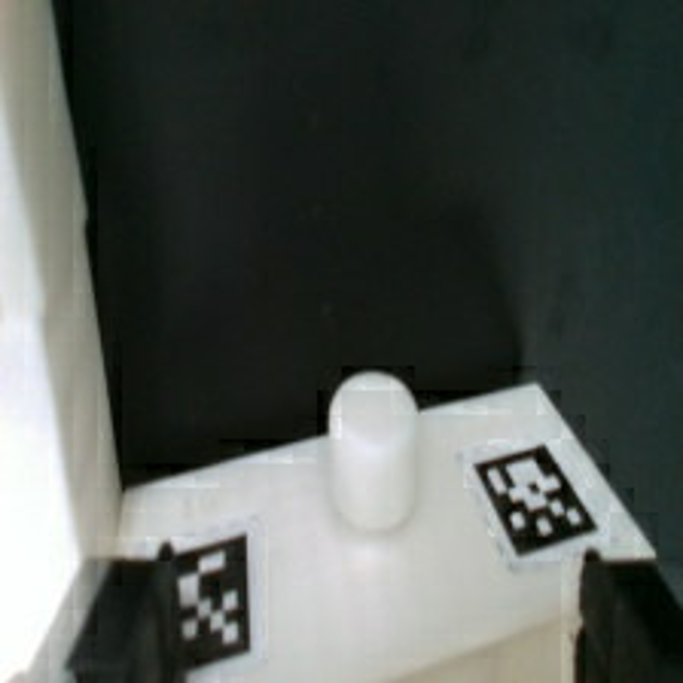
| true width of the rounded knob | 1.7 centimetres |
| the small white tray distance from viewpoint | 9.3 centimetres |
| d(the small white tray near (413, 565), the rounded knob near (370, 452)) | 1.5 centimetres |
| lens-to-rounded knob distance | 9.0 centimetres |
